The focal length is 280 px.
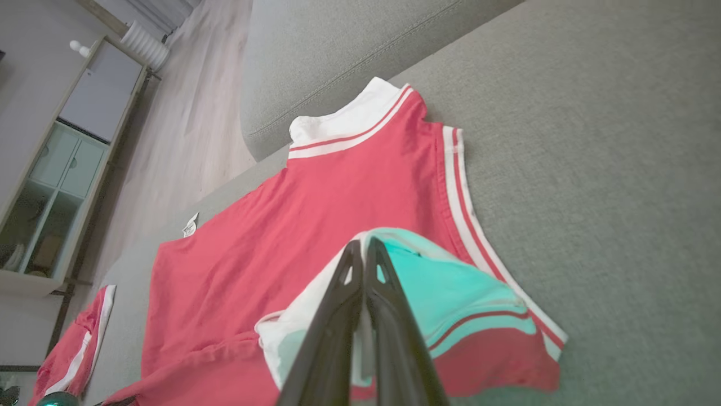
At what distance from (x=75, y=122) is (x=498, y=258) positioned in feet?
8.594

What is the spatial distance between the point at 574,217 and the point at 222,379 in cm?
30.4

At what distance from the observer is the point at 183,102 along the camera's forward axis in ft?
6.169

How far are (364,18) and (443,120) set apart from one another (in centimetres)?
28.2

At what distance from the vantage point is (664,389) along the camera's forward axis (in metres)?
0.123

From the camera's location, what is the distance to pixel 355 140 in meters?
0.276

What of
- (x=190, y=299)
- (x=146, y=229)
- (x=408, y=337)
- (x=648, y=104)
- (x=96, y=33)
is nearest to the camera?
(x=408, y=337)

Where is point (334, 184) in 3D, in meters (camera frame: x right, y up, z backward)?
(-0.026, 0.039, -0.268)

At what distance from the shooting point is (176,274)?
35.8 cm

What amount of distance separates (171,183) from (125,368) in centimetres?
140.5

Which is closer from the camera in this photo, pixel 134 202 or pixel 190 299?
pixel 190 299

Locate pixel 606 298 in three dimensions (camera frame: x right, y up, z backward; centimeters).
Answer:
(13.2, -3.9, -14.5)

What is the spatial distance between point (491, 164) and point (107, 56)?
3086mm

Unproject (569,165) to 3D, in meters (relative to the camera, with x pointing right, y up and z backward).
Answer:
(0.134, 0.039, -0.176)

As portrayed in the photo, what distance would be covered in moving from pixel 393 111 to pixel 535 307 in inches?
7.62

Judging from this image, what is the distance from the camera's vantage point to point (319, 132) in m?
0.308

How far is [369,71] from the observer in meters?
0.413

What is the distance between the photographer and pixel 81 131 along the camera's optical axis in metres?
1.774

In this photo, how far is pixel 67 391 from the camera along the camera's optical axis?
420 millimetres

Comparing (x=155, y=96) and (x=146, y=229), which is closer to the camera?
(x=146, y=229)

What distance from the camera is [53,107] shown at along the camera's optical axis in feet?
6.219

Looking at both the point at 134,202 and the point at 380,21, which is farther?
the point at 134,202

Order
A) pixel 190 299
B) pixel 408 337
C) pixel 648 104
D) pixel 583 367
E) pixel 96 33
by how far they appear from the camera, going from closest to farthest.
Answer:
pixel 408 337 → pixel 583 367 → pixel 648 104 → pixel 190 299 → pixel 96 33
